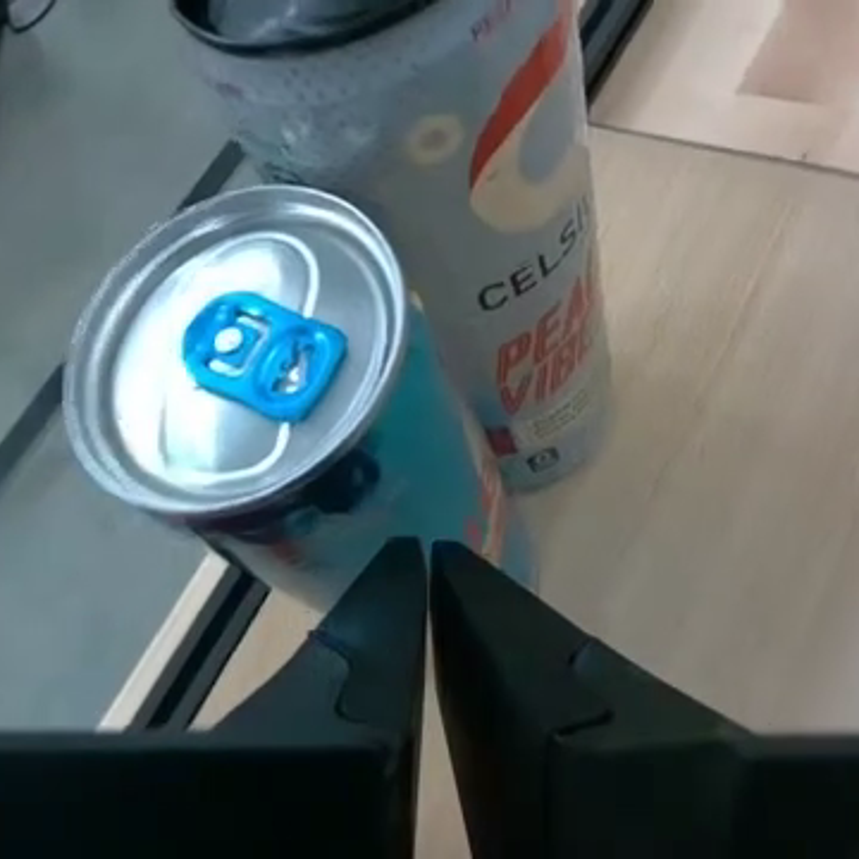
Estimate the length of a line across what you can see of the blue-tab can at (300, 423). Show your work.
Real size ≈ 4.6 cm
Edge pixels: (133, 504), (436, 358)
Size in pixels = √((436 - 133)² + (504 - 358)²) = 336 px
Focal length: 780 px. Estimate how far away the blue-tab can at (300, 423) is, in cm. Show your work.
Distance from the camera = focal length × real size / size in pixels = 780 × 4.6 / 336 = 10.7 cm
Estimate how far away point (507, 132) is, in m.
0.11
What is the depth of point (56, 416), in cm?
151.9
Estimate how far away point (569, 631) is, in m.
0.08
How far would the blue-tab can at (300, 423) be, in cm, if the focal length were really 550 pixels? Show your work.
Distance from the camera = focal length × real size / size in pixels = 550 × 4.6 / 336 = 7.5 cm
